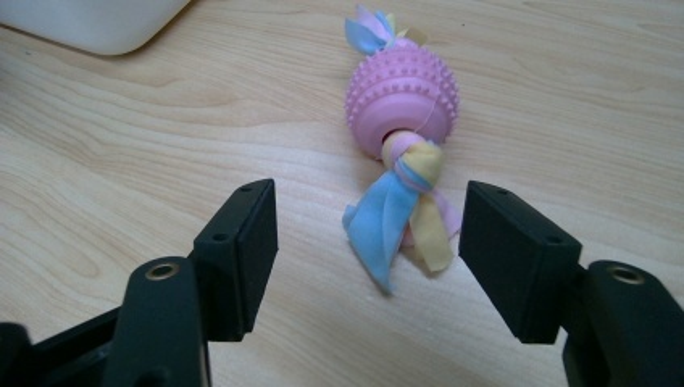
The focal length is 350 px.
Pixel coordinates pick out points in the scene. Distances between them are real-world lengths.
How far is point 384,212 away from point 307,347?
69mm

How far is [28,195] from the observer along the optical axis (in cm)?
20.7

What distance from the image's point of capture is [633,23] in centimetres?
23.9

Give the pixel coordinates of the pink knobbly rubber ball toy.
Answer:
(400, 121)

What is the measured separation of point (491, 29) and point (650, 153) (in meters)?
0.127

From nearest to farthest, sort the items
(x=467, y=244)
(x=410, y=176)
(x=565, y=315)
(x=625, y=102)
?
(x=565, y=315)
(x=467, y=244)
(x=410, y=176)
(x=625, y=102)

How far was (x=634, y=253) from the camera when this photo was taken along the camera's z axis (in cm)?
16.4

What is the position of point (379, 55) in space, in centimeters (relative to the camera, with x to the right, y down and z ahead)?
(1.8, -6.5, 16.6)

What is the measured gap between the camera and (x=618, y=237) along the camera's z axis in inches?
6.62

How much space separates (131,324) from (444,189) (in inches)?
6.35

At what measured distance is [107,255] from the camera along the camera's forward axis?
7.25 inches

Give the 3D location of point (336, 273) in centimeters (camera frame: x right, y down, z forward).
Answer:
(-0.2, 3.9, 17.0)

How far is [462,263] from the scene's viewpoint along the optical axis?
167mm

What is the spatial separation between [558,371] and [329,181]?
0.136 meters

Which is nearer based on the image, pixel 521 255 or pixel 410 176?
pixel 521 255

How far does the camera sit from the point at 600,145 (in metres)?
0.193

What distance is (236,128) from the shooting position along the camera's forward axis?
22.0cm

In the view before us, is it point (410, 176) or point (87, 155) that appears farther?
point (87, 155)
